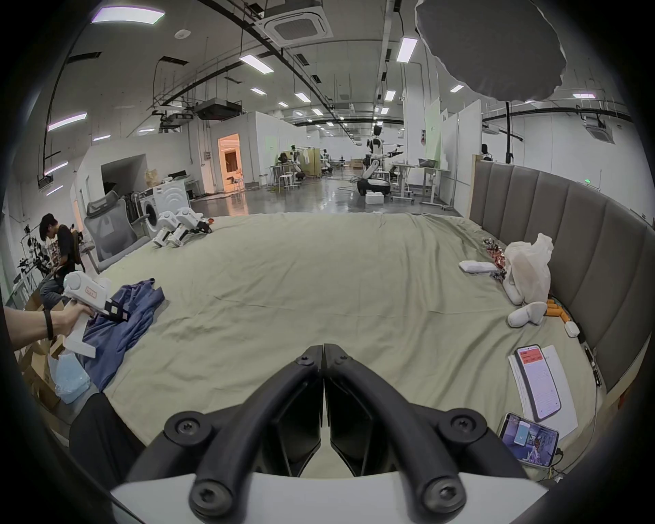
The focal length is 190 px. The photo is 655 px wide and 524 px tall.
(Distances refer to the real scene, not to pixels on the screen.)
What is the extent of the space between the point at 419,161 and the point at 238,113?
6.88 meters

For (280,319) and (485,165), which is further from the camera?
(485,165)

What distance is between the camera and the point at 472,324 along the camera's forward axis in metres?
0.32

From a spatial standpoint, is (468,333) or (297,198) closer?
(468,333)

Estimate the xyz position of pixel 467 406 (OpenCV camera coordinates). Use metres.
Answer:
(0.210, 0.216, 0.185)

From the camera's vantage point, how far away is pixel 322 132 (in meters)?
6.43

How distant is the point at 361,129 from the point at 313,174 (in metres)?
2.59

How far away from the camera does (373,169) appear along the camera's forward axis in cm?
371.9

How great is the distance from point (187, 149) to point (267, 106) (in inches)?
147.97

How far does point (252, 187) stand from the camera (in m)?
6.76

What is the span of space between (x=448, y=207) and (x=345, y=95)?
6641mm

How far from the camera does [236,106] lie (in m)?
5.18

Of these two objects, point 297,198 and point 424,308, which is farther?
point 297,198

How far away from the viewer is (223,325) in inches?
14.22

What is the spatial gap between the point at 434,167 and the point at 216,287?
3.86m

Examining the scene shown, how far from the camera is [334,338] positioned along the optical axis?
0.34m

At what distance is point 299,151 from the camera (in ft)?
21.33

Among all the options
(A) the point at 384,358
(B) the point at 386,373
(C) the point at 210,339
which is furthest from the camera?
(C) the point at 210,339

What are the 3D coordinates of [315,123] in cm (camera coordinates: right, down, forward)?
(-48.3, -539.6, 627.1)

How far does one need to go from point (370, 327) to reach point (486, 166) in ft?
3.25

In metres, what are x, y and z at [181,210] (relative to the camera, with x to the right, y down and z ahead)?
(-0.759, -0.271, 0.796)

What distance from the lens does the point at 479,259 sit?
53.5 cm

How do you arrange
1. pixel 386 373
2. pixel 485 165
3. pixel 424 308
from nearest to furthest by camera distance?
1. pixel 386 373
2. pixel 424 308
3. pixel 485 165
